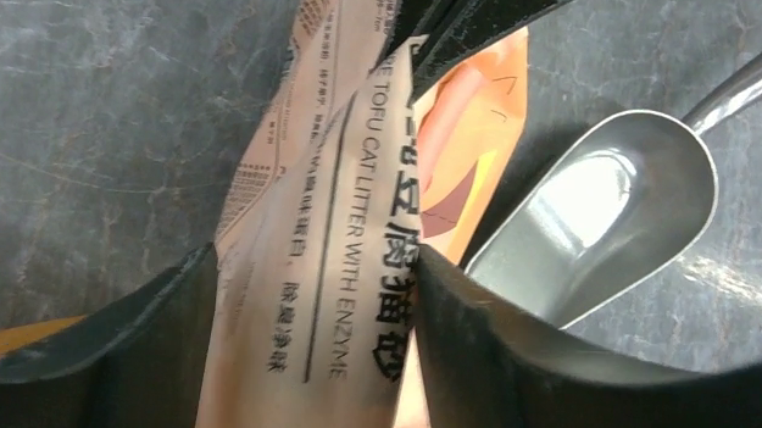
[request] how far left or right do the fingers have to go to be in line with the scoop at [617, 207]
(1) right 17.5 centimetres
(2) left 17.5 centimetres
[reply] 1
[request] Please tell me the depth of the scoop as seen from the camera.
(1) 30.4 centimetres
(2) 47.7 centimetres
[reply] 1
